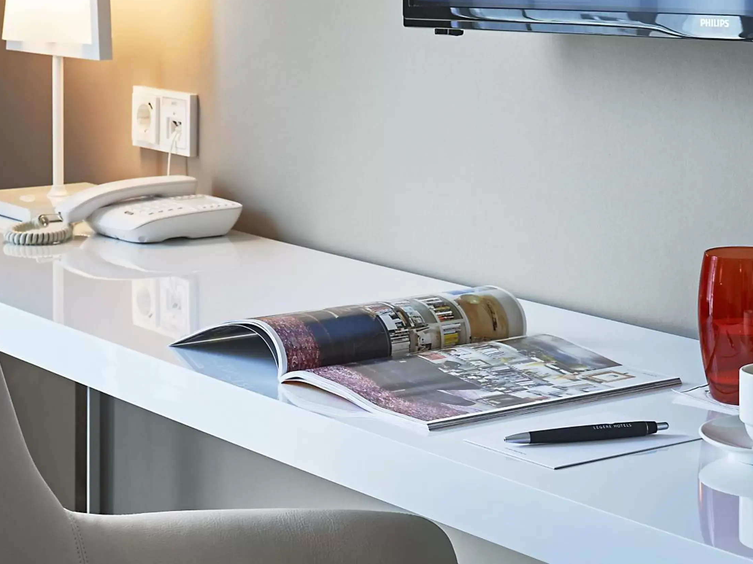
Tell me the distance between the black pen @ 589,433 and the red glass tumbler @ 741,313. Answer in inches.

7.2 inches

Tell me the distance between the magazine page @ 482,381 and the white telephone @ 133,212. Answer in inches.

28.3 inches

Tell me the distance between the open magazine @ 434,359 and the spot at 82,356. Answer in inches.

13.1 inches

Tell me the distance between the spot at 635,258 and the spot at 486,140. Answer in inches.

8.9 inches

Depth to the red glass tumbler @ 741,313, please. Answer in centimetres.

144.8 centimetres

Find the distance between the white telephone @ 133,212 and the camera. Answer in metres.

2.077 metres

